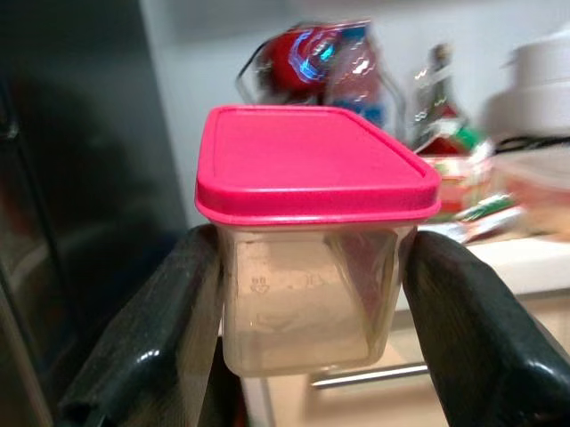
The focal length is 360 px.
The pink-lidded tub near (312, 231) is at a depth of 8.9 centimetres.
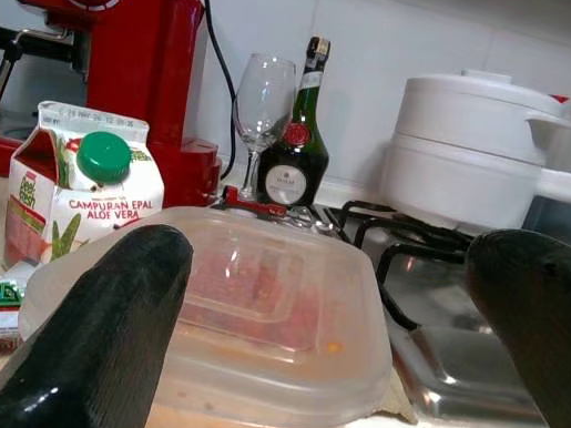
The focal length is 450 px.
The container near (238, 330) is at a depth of 17.1 centimetres.
